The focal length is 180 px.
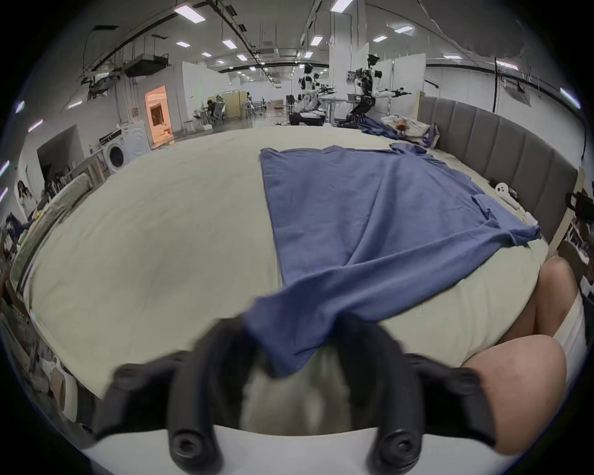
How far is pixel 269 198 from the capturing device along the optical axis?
0.24 metres

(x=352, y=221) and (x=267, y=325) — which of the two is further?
(x=352, y=221)

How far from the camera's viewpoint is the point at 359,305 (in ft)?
0.45

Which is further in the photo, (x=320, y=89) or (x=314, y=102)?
(x=314, y=102)

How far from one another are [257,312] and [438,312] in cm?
15.7

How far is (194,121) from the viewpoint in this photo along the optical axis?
4.61 metres

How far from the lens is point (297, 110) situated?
336.6cm

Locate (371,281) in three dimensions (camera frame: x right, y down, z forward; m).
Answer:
(0.069, 0.040, 0.152)

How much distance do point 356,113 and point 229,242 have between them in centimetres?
285.1

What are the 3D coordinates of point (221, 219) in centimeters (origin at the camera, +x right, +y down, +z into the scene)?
(-9.5, -2.4, 20.8)

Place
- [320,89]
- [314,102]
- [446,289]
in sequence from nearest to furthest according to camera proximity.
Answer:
[446,289], [320,89], [314,102]

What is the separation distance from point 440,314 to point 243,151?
0.54 m

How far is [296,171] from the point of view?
0.31 m

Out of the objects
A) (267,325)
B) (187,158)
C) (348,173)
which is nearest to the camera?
(267,325)

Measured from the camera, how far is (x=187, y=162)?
41.9cm

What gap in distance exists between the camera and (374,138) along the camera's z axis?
70.3 centimetres

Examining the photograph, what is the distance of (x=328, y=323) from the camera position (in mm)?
127

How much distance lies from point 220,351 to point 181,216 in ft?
0.68

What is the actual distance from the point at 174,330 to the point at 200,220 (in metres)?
0.14

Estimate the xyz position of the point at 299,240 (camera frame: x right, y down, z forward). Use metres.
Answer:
(0.002, 0.002, 0.178)

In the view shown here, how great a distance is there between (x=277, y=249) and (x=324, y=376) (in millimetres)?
118

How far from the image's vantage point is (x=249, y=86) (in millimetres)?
4597

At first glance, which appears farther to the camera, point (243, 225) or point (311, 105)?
point (311, 105)
